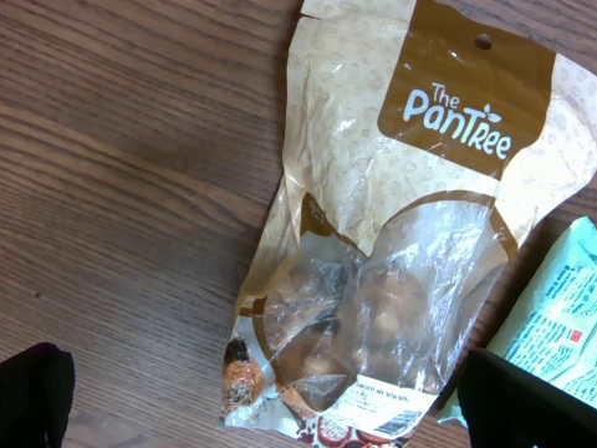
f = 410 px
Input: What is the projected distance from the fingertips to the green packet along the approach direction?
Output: 7.9 centimeters
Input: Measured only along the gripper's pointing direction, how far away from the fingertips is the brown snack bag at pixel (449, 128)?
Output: 9.2 centimeters
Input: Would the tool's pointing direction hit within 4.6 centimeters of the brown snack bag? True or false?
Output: false
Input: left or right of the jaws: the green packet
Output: right
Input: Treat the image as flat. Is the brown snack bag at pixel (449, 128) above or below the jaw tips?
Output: above
